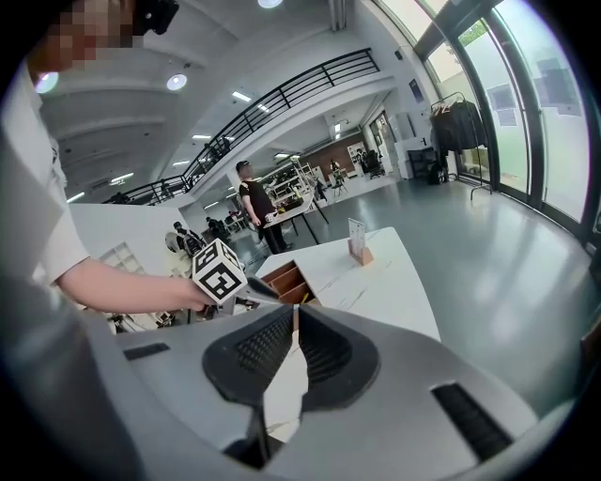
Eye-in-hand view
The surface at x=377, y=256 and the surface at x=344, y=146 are 5.72 m apart.
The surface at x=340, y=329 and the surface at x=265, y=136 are 4.47 m apart.
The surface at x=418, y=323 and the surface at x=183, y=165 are 7.37 m apart.
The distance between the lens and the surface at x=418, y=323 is 0.22 m.
